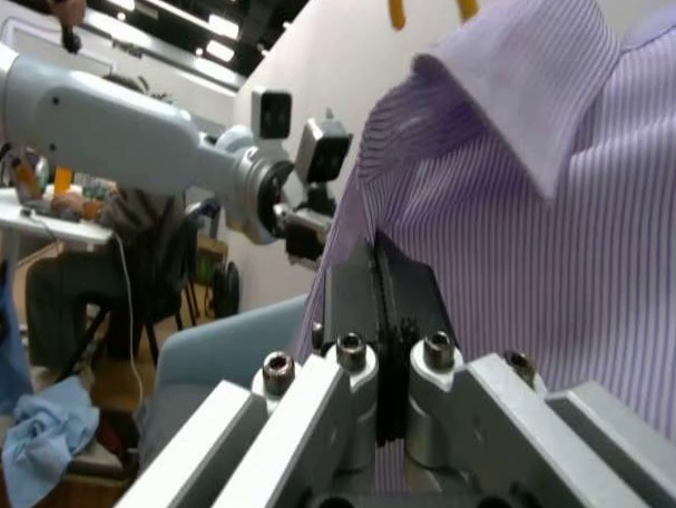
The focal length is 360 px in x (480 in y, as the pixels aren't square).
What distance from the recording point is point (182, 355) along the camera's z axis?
4.031ft

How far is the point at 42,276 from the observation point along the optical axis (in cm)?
138.4

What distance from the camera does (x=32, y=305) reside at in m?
1.372

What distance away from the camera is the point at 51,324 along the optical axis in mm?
1404

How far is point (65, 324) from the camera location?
1.430 metres

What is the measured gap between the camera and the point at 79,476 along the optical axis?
1119mm

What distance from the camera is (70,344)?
1.443 metres
